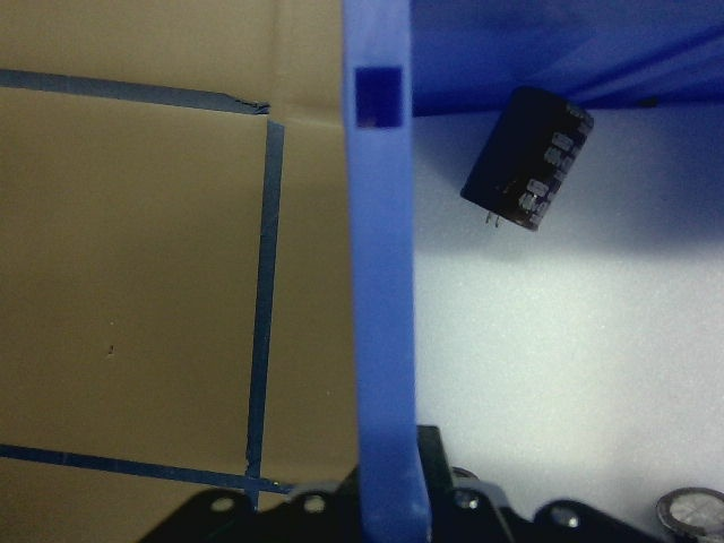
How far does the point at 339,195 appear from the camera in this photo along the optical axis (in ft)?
1.011

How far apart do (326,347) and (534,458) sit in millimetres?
144

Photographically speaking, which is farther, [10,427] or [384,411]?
[10,427]

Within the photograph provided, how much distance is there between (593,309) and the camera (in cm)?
30.1

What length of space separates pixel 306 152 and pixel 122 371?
0.601 feet

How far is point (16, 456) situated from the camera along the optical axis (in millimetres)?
350

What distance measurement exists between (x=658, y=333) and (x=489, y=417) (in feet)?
0.359

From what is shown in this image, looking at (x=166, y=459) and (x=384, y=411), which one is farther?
(x=166, y=459)

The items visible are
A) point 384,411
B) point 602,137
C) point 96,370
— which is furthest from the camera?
point 96,370

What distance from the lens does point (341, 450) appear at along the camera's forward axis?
0.338 m

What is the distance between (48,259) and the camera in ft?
1.062

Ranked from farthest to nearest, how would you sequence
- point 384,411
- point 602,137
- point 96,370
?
point 96,370, point 602,137, point 384,411

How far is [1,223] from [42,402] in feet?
0.387

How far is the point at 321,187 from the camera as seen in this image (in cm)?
30.8

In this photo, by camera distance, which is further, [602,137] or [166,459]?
[166,459]

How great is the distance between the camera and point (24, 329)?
0.333 metres

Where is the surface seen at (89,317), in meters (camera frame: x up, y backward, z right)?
(-0.029, -0.329, -0.174)

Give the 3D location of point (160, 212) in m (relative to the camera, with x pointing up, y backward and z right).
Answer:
(0.035, -0.315, -0.124)

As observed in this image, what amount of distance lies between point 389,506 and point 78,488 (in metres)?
0.340

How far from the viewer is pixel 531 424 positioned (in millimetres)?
316

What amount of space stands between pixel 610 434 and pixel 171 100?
327 mm

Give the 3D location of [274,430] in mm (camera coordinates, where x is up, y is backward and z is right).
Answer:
(-103, -338, -60)

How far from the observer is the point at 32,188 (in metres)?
0.316
